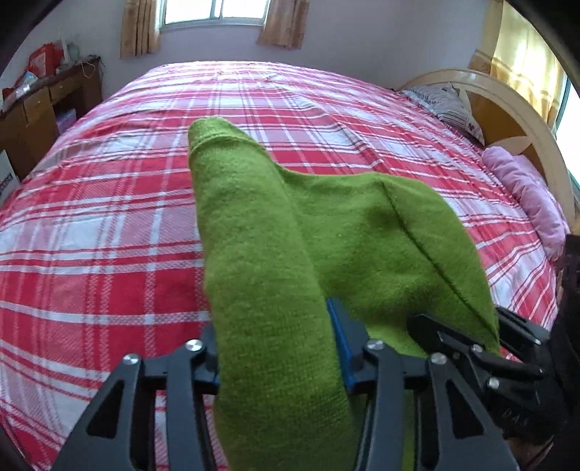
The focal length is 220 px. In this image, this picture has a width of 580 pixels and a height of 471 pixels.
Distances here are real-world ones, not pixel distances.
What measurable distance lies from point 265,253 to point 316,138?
28.2 cm

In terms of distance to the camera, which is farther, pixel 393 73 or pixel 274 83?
pixel 393 73

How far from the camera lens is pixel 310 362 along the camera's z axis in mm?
70

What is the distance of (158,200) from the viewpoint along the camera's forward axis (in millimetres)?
176

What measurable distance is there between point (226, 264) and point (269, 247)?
1.9 cm

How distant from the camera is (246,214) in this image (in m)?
0.102

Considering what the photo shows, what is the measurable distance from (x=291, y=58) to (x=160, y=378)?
230.7cm

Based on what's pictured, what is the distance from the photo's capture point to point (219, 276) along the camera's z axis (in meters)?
0.087

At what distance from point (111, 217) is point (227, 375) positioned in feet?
0.573

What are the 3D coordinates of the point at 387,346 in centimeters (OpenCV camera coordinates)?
(4.0, 3.8, 7.3)

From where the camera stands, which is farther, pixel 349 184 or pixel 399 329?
pixel 349 184

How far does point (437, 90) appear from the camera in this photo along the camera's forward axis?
0.973 metres

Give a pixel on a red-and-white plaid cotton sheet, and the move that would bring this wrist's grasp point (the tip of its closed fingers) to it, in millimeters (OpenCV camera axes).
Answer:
[108,225], offset (-150, -53, 16)

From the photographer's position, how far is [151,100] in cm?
34.2

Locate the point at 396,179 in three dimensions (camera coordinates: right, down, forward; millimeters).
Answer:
(102, -61, 177)

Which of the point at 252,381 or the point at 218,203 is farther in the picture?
the point at 218,203

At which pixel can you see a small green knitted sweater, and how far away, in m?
[326, 232], 0.152 m

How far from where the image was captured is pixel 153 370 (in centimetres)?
6.3

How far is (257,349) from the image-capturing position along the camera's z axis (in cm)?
7.1
